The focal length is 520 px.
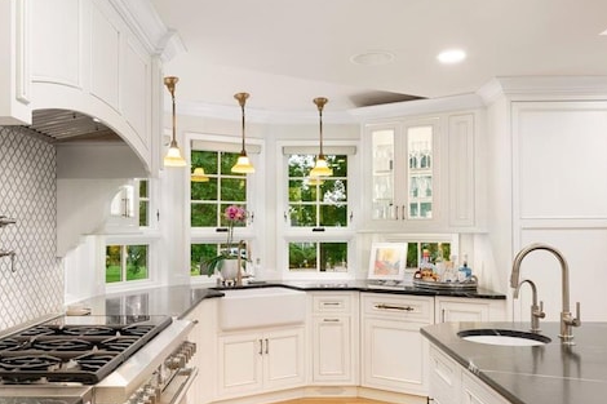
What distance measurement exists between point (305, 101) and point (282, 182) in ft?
2.66

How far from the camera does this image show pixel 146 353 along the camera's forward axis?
1.85 meters

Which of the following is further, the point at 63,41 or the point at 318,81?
the point at 318,81

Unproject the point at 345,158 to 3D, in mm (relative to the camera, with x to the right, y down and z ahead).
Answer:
(407, -428, 5144)

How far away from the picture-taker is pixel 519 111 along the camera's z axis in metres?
3.91

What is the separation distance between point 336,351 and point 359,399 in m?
0.43

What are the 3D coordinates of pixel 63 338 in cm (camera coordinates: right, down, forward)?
(-93, 53, 194)

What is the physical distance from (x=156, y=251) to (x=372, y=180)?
6.55ft

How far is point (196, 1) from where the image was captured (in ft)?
8.20

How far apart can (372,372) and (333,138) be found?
2.19 m

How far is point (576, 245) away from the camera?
3.87 meters

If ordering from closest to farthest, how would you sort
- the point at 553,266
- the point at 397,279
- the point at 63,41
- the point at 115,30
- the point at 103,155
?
the point at 63,41 < the point at 115,30 < the point at 103,155 < the point at 553,266 < the point at 397,279

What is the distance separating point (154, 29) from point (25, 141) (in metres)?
0.87

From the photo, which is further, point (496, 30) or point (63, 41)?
point (496, 30)

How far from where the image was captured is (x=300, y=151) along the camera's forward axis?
5.03 meters

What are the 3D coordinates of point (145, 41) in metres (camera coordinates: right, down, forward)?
(-0.81, -0.82, 2.65)

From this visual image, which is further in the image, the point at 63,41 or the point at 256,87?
the point at 256,87

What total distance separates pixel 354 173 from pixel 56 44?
3.73 metres

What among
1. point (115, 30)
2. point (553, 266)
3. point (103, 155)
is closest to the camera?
point (115, 30)

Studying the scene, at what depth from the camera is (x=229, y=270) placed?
14.4ft

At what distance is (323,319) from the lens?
4.28 meters

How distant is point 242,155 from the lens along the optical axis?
4184 mm

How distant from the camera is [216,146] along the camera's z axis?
15.4 feet
